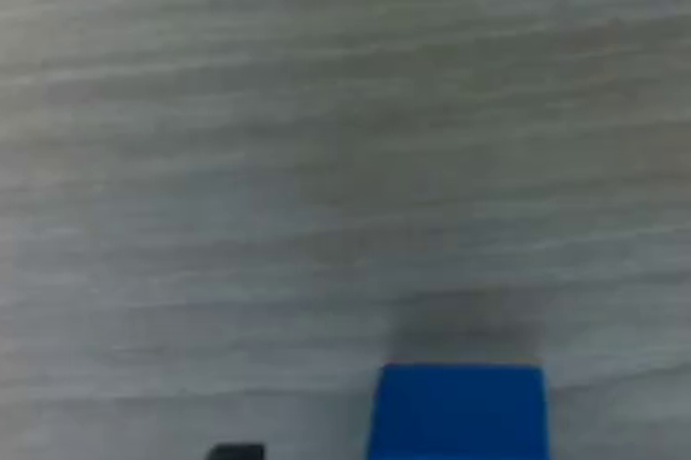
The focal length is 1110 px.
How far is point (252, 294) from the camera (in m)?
0.179
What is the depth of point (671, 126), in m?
0.163
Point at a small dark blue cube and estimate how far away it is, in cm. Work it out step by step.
Pixel: (460, 439)
Opposite edges: (369, 440), (547, 440)
Size in pixels = 547 - 369 = 178 px
True size: about 2.5 cm
Distance = focal length * true size / size in pixels = 1110 * 2.5 / 178 = 15.6 cm
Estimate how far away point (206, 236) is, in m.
0.177
